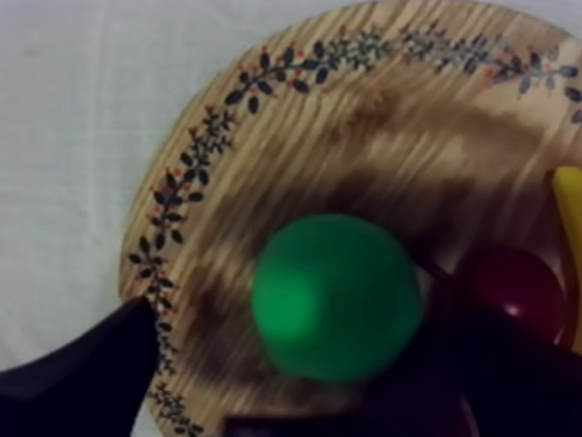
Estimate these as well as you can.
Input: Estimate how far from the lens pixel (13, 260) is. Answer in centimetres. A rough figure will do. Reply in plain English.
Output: Maybe 28 cm.
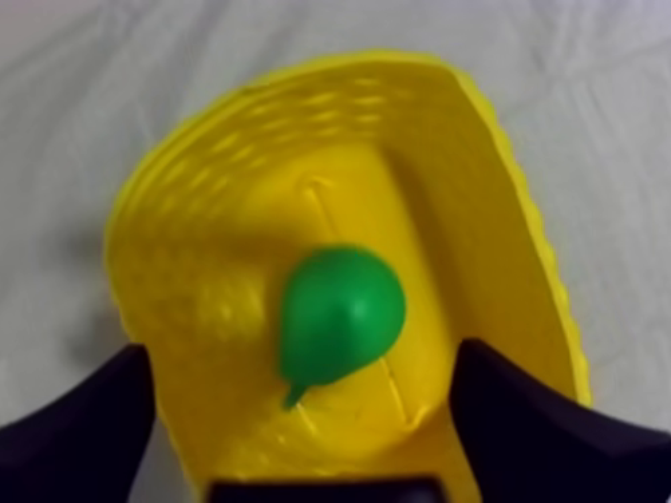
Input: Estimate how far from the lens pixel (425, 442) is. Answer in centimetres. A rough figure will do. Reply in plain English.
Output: Maybe 32 cm.
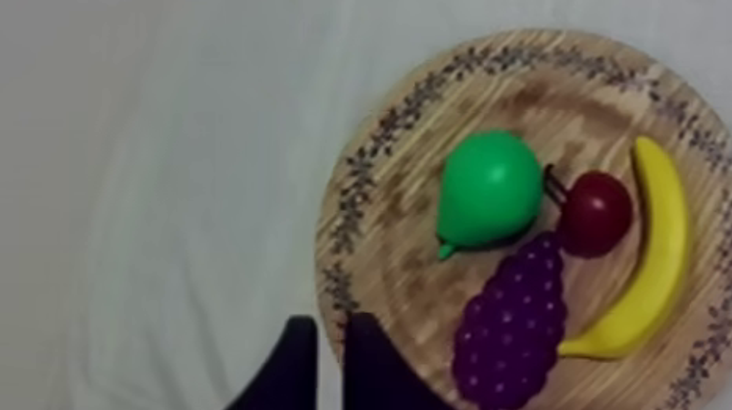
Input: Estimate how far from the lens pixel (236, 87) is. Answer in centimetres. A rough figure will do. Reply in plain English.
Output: Maybe 53 cm.
